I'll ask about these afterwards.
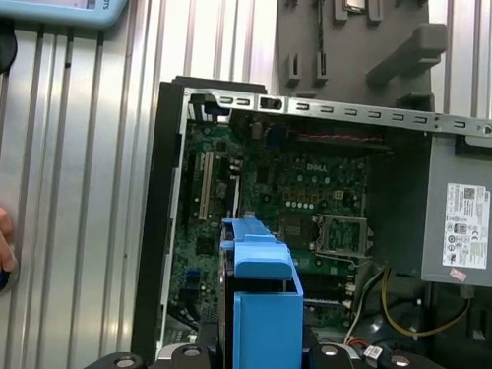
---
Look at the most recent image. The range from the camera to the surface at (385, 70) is 19.0 inches.
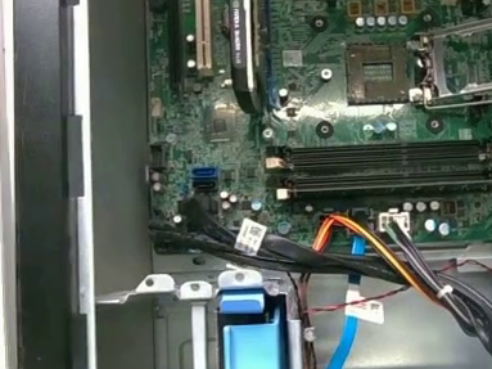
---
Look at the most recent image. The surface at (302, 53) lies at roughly 14.1 inches from the camera.
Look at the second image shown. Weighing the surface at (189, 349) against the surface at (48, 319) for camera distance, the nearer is the surface at (48, 319).
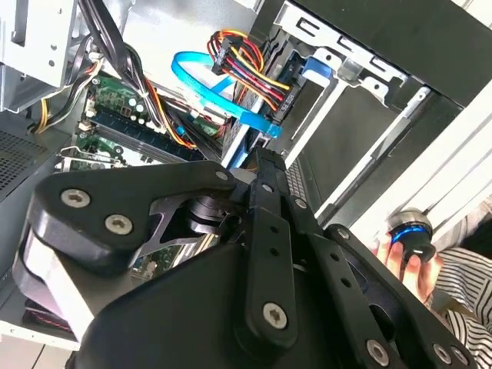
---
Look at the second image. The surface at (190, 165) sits 14.0 inches from the camera.
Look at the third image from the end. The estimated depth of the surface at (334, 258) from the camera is 19.6 inches.
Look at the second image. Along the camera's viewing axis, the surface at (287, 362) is 8.1 inches out.
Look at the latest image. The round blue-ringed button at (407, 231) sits 16.9 inches from the camera.
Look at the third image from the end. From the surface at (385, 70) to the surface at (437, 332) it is 13.2 inches.
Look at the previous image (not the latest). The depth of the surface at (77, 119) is 8.1 inches.
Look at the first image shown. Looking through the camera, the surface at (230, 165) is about 19.4 inches away.
